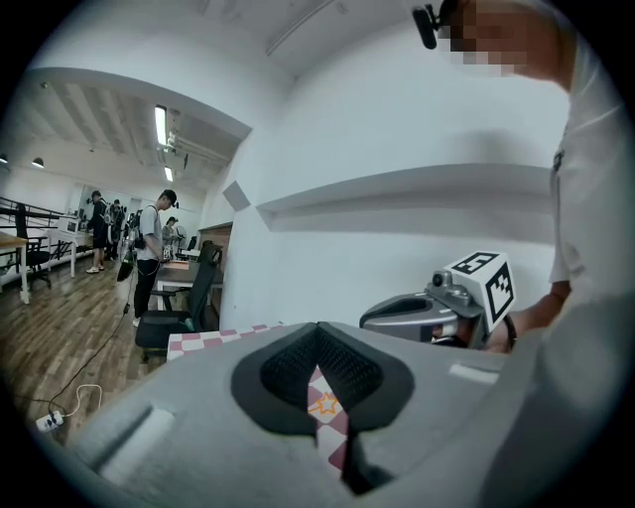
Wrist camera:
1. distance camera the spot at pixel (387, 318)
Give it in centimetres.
About 14.7 centimetres
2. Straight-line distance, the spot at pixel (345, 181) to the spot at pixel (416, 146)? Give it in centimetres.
About 25.7 centimetres
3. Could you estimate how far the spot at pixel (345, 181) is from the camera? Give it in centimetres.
About 50.4 centimetres
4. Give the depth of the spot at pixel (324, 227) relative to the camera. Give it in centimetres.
About 76.3 centimetres
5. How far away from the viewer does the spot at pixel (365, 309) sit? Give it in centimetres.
About 56.0 centimetres
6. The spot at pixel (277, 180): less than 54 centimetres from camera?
No
